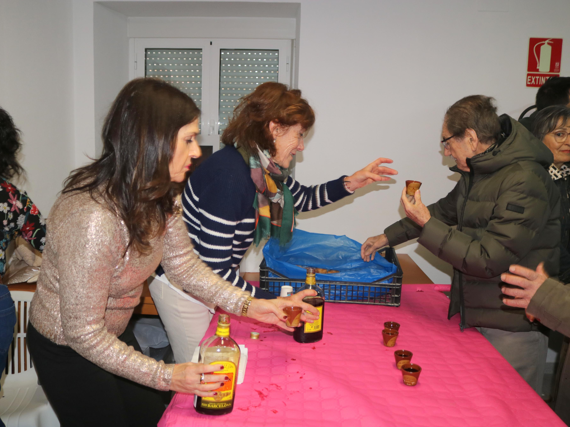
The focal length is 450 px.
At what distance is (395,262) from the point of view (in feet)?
6.78

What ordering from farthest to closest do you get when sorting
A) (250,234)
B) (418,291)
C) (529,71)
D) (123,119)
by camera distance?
(529,71), (418,291), (250,234), (123,119)

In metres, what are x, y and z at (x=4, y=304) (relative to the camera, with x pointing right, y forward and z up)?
(-1.16, 1.82, -0.37)

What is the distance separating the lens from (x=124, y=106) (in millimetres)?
1101

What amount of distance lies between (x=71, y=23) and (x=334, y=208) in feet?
7.69

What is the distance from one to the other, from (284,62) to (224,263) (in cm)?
242

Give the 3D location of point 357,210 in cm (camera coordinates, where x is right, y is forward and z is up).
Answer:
(54, 334, 2)

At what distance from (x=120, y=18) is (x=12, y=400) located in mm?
2822

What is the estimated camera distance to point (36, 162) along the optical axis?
2877mm

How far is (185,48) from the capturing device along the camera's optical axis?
3.59m

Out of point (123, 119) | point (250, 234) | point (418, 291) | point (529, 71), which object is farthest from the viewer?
point (529, 71)

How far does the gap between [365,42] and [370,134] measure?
645 mm

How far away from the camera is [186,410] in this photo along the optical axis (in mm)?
1125

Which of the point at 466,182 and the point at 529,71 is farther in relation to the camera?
the point at 529,71

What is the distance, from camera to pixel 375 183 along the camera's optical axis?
3.28m

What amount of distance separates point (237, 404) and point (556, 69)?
10.5 ft

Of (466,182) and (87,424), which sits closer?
(87,424)

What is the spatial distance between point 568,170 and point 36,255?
308cm

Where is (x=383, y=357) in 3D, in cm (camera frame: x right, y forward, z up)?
(32, 147, -47)

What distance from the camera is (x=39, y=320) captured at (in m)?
1.21

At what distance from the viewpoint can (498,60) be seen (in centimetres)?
316

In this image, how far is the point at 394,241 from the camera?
217cm

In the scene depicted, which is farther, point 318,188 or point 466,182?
point 318,188
